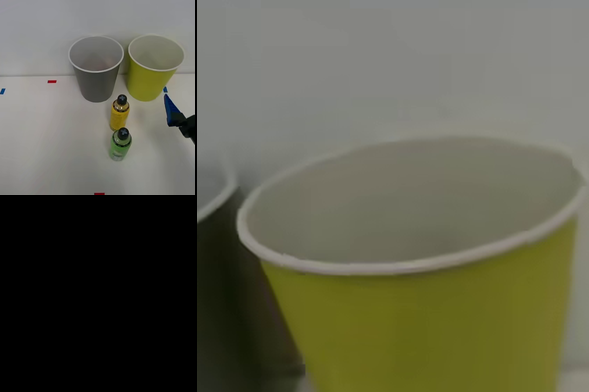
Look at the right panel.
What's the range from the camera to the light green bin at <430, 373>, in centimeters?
The depth is 27.8cm.
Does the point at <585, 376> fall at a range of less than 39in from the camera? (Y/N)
Y
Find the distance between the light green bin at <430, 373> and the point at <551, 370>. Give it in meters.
0.097m
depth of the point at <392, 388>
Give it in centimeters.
Maybe 28.6cm.
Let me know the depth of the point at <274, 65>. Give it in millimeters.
420mm from the camera.
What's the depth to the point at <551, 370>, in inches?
12.9in.
